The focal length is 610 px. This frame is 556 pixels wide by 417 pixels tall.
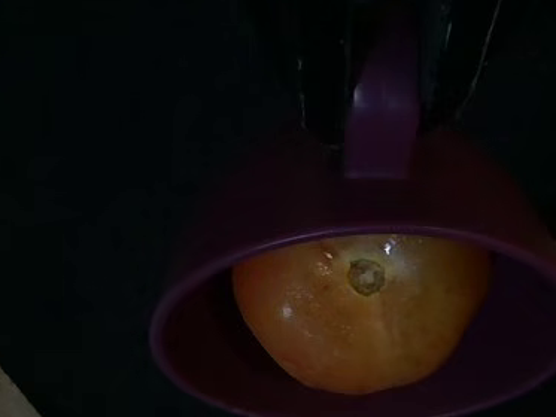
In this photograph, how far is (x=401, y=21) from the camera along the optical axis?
0.280ft

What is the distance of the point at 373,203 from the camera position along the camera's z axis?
0.090 m

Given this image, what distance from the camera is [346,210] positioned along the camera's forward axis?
0.089 meters

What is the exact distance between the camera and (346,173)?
0.095 m

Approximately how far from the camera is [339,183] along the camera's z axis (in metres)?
0.094

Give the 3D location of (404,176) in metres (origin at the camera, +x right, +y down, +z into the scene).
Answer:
(0.020, -0.005, 0.095)

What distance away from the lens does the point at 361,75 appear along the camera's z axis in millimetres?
82

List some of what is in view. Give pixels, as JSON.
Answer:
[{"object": "round orange-yellow fruit", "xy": [361, 312]}]

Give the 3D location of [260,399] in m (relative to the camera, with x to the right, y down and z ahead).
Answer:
(-0.004, 0.048, 0.153)

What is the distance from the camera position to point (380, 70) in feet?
0.267

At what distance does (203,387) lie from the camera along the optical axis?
14.4cm
